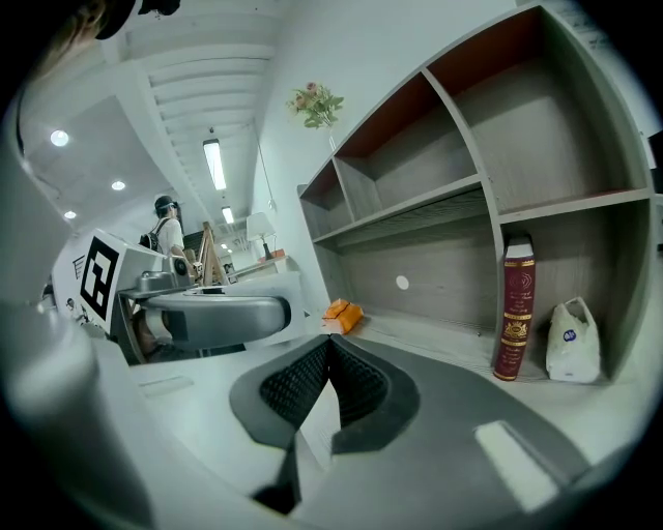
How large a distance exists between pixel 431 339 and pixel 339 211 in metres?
0.570

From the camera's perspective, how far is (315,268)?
3.752 ft

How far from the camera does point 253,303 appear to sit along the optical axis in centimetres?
8.4

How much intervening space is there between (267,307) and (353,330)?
503 millimetres

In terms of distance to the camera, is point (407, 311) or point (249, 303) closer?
point (249, 303)

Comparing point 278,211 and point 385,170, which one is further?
point 278,211

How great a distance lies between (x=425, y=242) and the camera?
0.386 m

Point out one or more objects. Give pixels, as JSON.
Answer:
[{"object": "white bag", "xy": [572, 343]}, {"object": "upright maroon book", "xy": [515, 312]}]

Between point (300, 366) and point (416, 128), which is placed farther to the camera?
point (416, 128)

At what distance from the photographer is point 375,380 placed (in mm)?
63

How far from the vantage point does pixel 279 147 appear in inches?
41.91

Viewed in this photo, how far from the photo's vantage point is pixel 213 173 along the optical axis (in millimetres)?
1828

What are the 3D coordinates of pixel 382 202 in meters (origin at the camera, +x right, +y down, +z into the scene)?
(0.159, -0.189, 0.465)

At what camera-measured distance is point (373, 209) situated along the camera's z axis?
0.450 m

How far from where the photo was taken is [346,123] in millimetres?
446

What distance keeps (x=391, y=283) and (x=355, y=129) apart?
47.7 cm

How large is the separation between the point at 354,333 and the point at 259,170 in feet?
6.998

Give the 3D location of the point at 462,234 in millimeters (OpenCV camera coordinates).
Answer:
(299, -63, 296)
